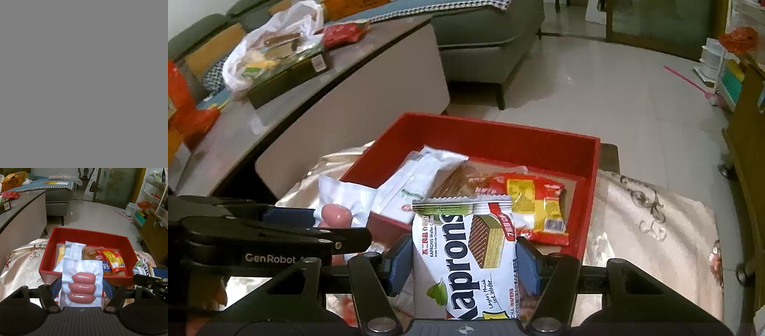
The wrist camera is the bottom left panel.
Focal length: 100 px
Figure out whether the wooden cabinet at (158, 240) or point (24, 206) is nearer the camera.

Between the wooden cabinet at (158, 240) and point (24, 206), the nearer to the camera turns out to be point (24, 206).

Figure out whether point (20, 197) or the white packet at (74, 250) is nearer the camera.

Between point (20, 197) and the white packet at (74, 250), the nearer to the camera turns out to be the white packet at (74, 250).

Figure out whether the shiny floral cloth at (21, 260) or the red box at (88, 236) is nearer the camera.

Between the shiny floral cloth at (21, 260) and the red box at (88, 236), the nearer to the camera turns out to be the shiny floral cloth.

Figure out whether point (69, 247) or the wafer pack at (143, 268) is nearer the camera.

Between point (69, 247) and the wafer pack at (143, 268), the nearer to the camera turns out to be the wafer pack at (143, 268).

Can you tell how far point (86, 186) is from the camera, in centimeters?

The camera is separated from point (86, 186) by 216.8 cm.

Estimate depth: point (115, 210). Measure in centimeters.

Point (115, 210) lies at roughly 150.0 cm from the camera.

